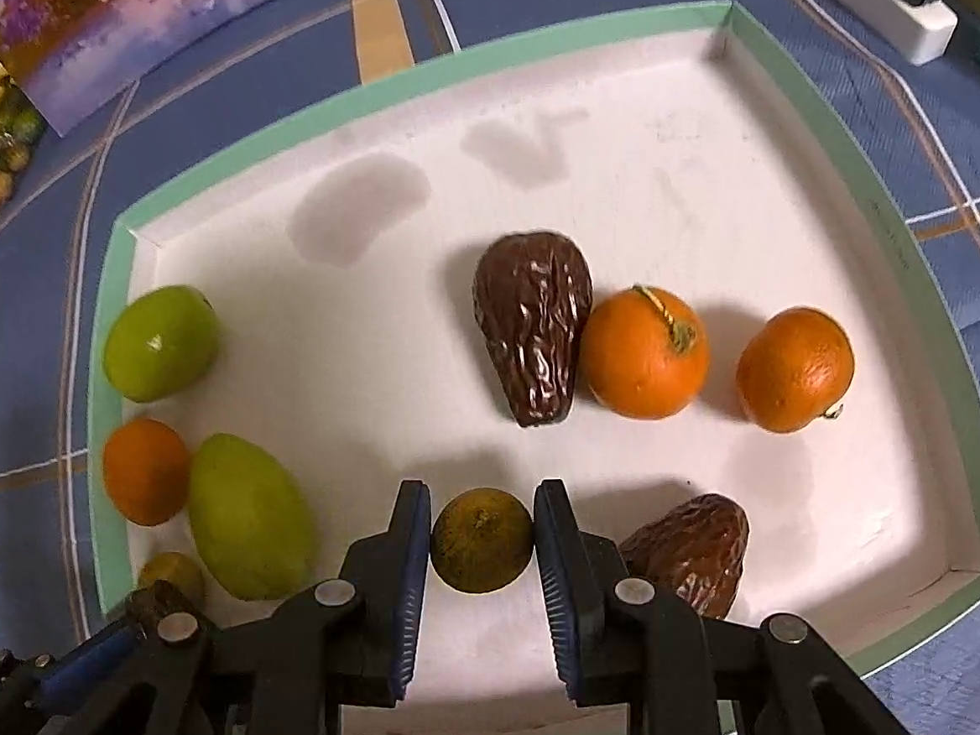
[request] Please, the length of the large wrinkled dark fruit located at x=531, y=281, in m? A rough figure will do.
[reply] Approximately 0.05 metres
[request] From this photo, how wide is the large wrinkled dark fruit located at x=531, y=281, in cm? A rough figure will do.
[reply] Approximately 3 centimetres
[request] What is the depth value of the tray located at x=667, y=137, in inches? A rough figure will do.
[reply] Approximately 7 inches
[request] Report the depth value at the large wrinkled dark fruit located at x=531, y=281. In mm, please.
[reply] Approximately 134 millimetres
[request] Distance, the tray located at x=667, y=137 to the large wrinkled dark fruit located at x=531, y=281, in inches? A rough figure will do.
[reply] Approximately 4 inches
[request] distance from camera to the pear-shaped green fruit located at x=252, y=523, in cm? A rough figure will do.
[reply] Approximately 13 centimetres
